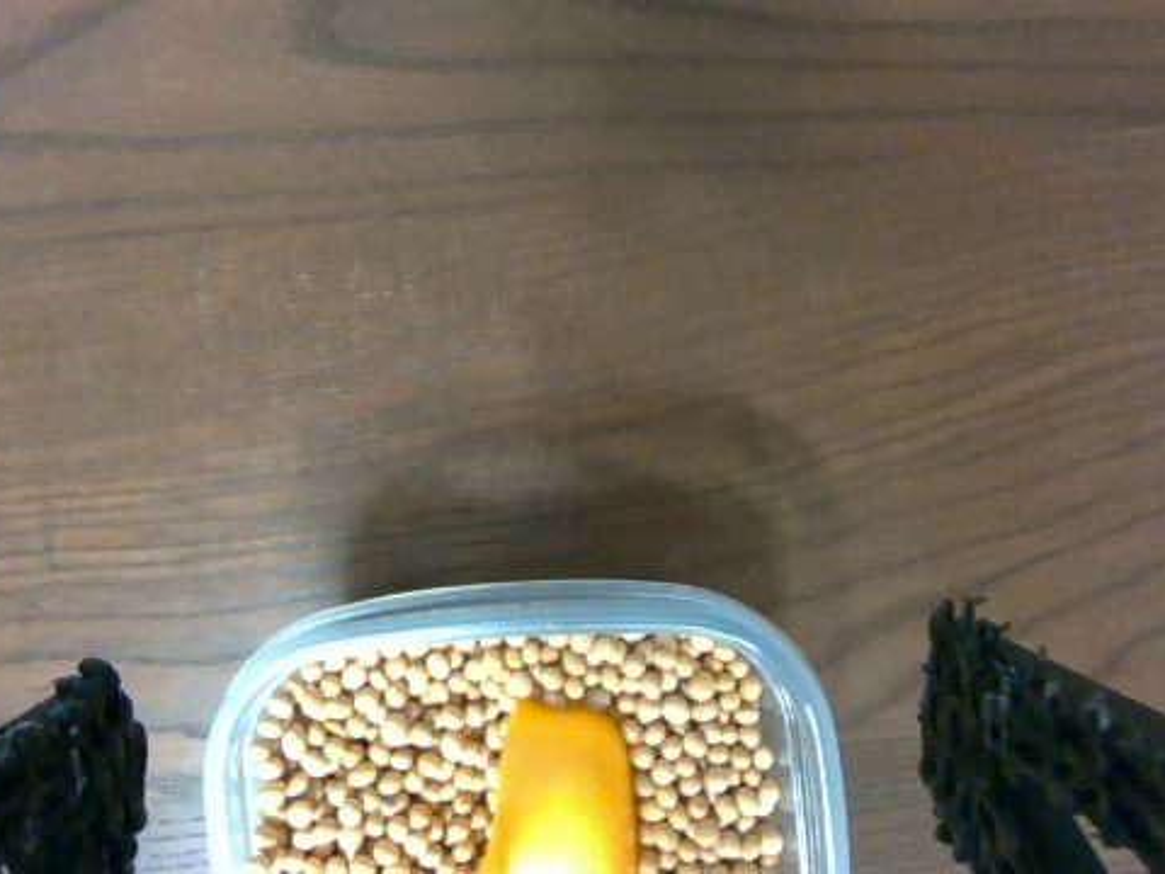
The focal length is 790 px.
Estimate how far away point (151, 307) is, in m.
0.273
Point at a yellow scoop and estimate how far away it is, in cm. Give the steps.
Location: (566, 797)
Endpoints: (498, 787), (629, 787)
Size in pixels = 629 - 498 = 131 px
Physical size: about 3.3 cm
Distance = focal length * physical size / size in pixels = 790 * 3.3 / 131 = 19.9 cm
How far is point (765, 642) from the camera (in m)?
0.194
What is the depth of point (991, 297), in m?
0.256
